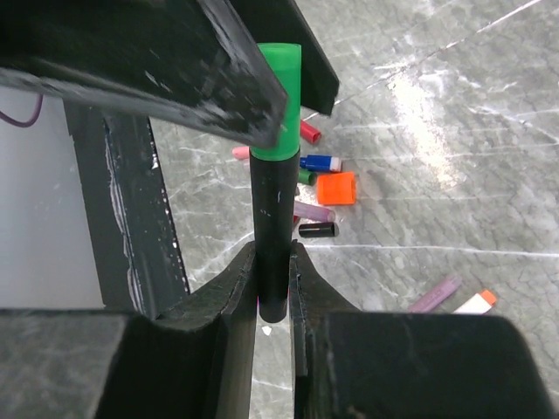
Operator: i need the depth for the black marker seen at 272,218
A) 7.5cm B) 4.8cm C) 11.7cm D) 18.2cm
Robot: C) 11.7cm
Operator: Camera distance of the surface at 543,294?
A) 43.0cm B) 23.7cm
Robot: B) 23.7cm
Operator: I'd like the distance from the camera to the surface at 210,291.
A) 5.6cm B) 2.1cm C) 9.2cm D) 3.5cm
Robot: C) 9.2cm
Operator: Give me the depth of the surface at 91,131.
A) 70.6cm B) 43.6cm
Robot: B) 43.6cm
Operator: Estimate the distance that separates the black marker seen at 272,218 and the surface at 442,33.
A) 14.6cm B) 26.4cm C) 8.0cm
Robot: B) 26.4cm
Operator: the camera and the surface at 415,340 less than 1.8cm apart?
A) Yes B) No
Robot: B) No
